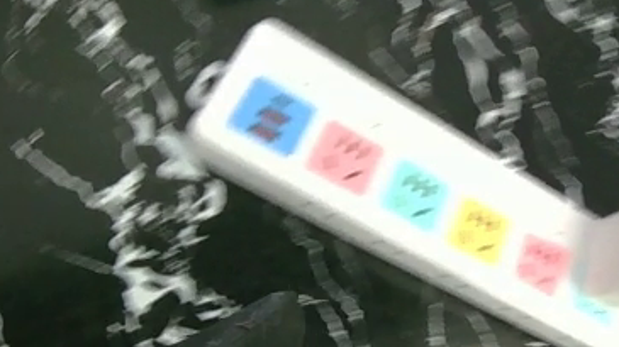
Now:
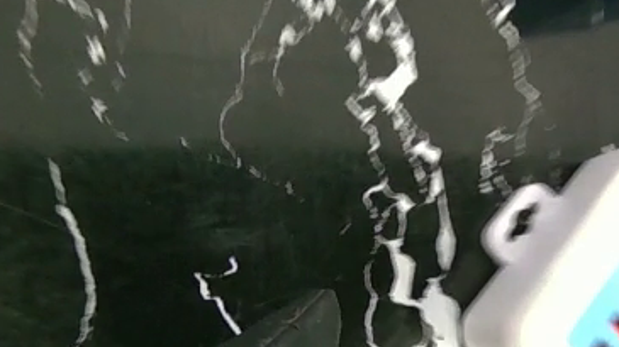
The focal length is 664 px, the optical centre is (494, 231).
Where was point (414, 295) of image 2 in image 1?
[152, 138]
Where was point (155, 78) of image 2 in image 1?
out of view
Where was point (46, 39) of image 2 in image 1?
out of view
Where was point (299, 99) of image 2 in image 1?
[49, 50]
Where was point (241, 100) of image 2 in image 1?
[14, 56]
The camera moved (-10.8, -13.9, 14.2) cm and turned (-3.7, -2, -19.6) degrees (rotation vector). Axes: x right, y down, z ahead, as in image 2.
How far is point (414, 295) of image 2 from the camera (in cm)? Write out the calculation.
Same point in image 1: (152, 138)
Lens distortion: small
With the camera's turn undone = (152, 138) rotated by (3.7, 2, 19.6) degrees = (233, -10)
Shift in y = -10 - 295 = -305 px
Pixels from centre = -10 - 231 = -241 px
Depth = (focal length * move down - pixels from centre * move ahead) / shift = (664 * (-13.9) - (-241) * 14.2) / (-305) = (-9229.6 - (-3422.2)) / (-305) = -5807.4 / (-305) = 19.0 cm
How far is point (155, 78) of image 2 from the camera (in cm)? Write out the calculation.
Same point in image 1: out of view, so can't triangulate
Depth: about 15.6 cm
